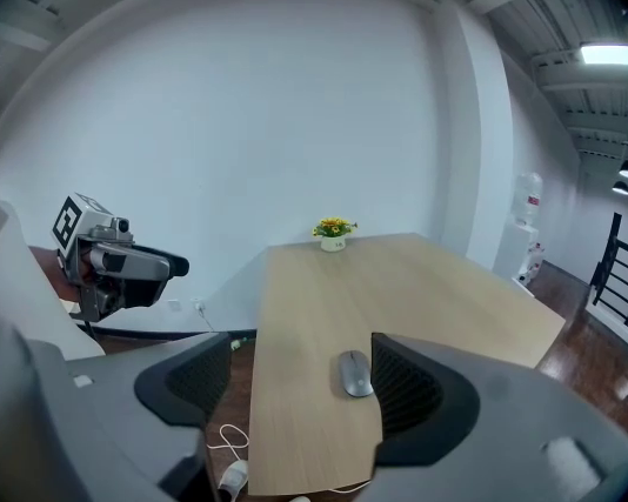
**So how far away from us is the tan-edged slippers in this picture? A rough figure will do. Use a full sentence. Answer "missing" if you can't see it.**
missing

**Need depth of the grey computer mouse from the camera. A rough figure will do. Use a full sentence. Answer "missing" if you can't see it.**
Looking through the camera, the grey computer mouse is about 313 mm away.

